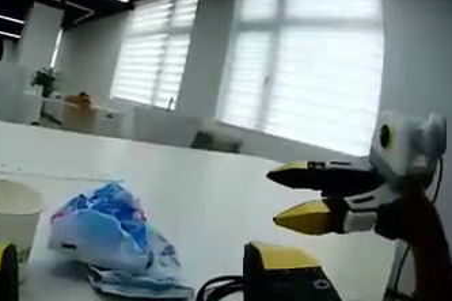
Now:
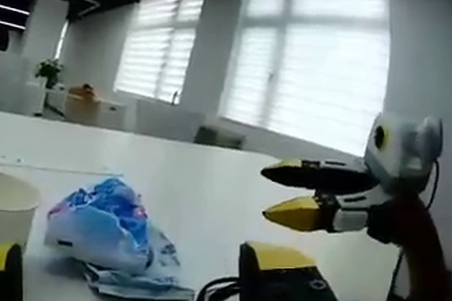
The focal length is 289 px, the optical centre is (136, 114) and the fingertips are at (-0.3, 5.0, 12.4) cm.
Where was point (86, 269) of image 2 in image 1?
[89, 270]
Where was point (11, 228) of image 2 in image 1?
[16, 232]
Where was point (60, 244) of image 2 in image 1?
[64, 247]
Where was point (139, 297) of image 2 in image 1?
[141, 296]
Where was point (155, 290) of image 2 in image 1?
[156, 289]
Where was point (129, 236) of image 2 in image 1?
[130, 237]
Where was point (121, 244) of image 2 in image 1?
[122, 246]
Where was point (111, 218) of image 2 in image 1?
[113, 221]
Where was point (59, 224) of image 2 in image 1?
[62, 228]
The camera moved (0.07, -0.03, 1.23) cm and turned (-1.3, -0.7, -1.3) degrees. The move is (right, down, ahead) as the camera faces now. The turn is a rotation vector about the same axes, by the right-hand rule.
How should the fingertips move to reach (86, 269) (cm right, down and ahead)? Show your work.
Same point in image 1: (89, 270)
Lens distortion: too large to triangulate
Depth by eye ≈ 24.5 cm
Right of the camera ≈ -4.8 cm
Down from the camera ≈ 14.7 cm
Offset = (right, down, depth) − fingertips = (-4.8, 14.7, 24.5) − (-0.3, 5.0, 12.4) = (-4.5, 9.7, 12.1) cm
Would the fingertips close on that exact spot? no
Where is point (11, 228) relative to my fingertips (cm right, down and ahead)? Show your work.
Same point in image 1: (16, 232)
Lens distortion: too large to triangulate
Depth by eye ≈ 18.8 cm
Right of the camera ≈ -9.2 cm
Down from the camera ≈ 8.4 cm
Offset = (right, down, depth) − fingertips = (-9.2, 8.4, 18.8) − (-0.3, 5.0, 12.4) = (-8.9, 3.4, 6.4) cm
Would the fingertips close on that exact spot? no
